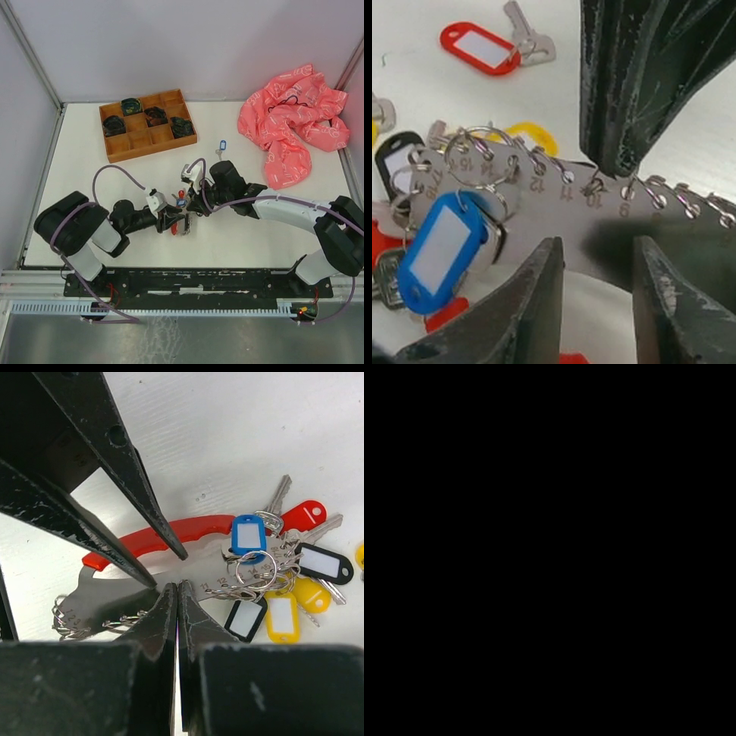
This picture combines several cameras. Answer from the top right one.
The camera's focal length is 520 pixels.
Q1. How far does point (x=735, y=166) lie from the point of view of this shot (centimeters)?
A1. It's roughly 23.6 cm from the lens.

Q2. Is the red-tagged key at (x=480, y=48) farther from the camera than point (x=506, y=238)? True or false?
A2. true

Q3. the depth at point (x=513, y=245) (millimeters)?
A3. Approximately 170 mm.

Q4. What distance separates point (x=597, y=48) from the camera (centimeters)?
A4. The camera is 11.3 cm from point (x=597, y=48).

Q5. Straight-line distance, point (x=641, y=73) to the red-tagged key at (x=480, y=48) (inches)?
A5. They're about 7.0 in apart.

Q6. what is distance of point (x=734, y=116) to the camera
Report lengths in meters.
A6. Maybe 0.254 m.

